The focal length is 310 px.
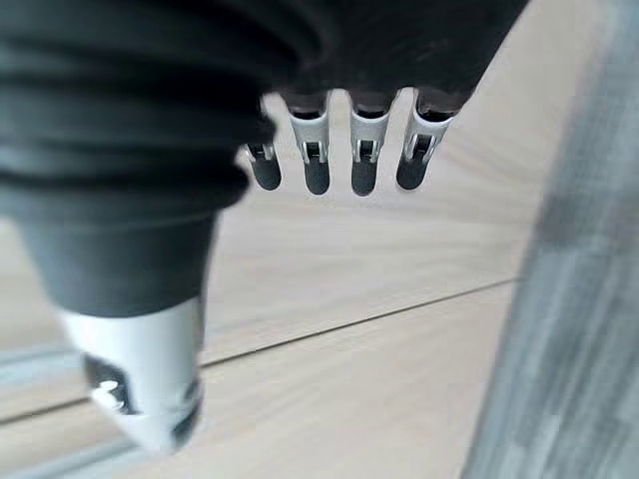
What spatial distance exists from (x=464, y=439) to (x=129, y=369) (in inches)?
31.22

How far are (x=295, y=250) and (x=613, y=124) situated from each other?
572 millimetres

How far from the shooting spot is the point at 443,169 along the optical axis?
0.409 metres

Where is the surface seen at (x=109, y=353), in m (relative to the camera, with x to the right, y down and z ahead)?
(-0.040, 0.020, 0.063)

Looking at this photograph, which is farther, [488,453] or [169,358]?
[488,453]

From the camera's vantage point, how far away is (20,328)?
0.210 meters

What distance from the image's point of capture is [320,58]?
5.4cm

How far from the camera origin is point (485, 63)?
67 millimetres

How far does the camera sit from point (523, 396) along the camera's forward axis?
0.625 metres

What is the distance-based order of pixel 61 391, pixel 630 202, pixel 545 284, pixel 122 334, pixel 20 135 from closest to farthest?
pixel 20 135 < pixel 122 334 < pixel 61 391 < pixel 630 202 < pixel 545 284

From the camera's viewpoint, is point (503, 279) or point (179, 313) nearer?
point (179, 313)

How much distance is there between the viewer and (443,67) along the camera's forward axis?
0.066 metres

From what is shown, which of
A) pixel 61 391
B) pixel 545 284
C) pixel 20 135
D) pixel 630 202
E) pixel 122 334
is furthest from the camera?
pixel 545 284

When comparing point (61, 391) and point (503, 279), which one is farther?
point (503, 279)

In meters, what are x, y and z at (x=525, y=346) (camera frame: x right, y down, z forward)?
(0.434, 0.181, 0.617)

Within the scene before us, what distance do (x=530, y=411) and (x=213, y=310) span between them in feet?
2.208

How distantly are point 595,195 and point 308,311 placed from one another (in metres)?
0.532

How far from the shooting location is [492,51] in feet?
0.206

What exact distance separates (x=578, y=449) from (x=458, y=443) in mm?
204

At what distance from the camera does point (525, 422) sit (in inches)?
24.60

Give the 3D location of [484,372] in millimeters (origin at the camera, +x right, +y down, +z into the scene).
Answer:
(357, 234, 623)

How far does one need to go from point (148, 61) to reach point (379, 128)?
0.126 metres

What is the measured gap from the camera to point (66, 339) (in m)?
0.226
